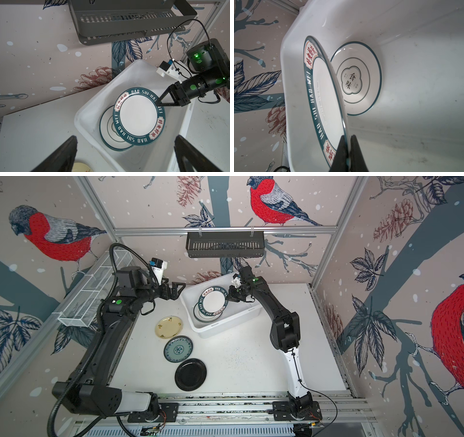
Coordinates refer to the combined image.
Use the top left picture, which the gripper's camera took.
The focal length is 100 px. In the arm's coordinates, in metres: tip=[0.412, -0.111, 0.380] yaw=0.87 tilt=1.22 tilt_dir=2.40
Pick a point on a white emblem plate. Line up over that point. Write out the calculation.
White emblem plate: at (111, 134)
Where the gripper would land: (115, 168)
Offset right in the picture ≈ -0.018 m
Offset up in the picture ≈ 0.113 m
Picture right, in the arm's axes = (cos(yaw), sin(yaw)) = (cos(0.87), sin(0.87)) = (0.645, 0.764)
Picture up, in the arm's axes = (-sin(yaw), cos(yaw)) = (-0.764, 0.645)
Move = offset right × picture right + offset up × picture up = -0.018 × (0.645, 0.764) + 0.113 × (-0.764, 0.645) = (-0.098, 0.059) m
Target = tip + move = (0.412, -0.111) + (-0.098, 0.059) = (0.314, -0.052) m
Length of the move = √((-0.098)² + 0.059²) = 0.114 m
Lined up before moving (within 0.02 m)? 0.114 ≥ 0.02, so no
